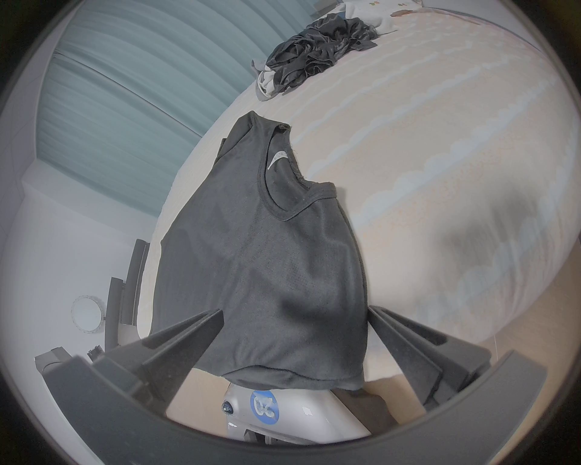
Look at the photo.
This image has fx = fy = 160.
please estimate depth for the spot at [330, 317]
a) 94 mm
b) 61 mm

a

Not the pixel distance, the real one: how far is the spot at [330, 317] from the spot at [406, 221]?
a) 80 mm
b) 44 mm
c) 24 mm

a

Find the real distance, not the image one, between the spot at [248, 363] and the spot at [400, 256].
a) 159 mm
b) 93 mm
c) 472 mm
d) 274 mm

a

Give me the difference in range between the spot at [248, 363] and the spot at [351, 287], the first being farther.
a) 9 mm
b) 17 mm
c) 32 mm

c

I'd like the distance from the camera to the spot at [170, 251].
a) 731 mm
b) 119 mm
c) 218 mm
d) 399 mm

d

How far back from the lens is the spot at [406, 221]?
a) 89 mm
b) 30 mm
c) 17 mm
d) 51 mm

a

Is the distance from the camera to the spot at [400, 256] smaller than the distance from the camera to the spot at [230, 258]?
a) Yes
b) No

a

Give the 3D distance separating the spot at [230, 258] and the spot at [351, 287].
a) 152 mm
b) 315 mm
c) 653 mm
d) 73 mm

a

